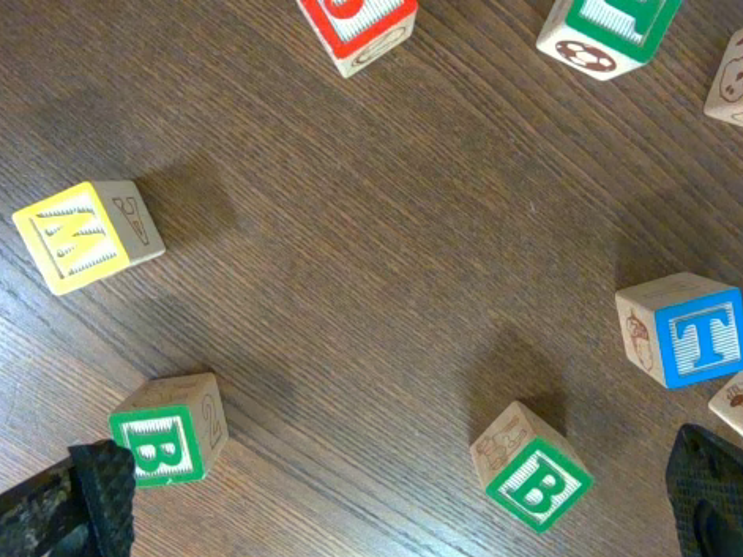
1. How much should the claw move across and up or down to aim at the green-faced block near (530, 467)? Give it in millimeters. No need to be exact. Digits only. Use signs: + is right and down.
[53, 69]
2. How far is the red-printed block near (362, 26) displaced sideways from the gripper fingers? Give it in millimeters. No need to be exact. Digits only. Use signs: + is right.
-6
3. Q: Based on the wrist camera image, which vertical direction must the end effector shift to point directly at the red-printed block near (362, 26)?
up
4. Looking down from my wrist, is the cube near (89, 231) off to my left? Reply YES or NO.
YES
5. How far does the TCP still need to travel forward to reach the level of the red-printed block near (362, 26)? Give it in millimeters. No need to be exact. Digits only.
103
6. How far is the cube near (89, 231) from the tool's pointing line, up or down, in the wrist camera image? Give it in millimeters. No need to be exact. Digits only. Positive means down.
-14
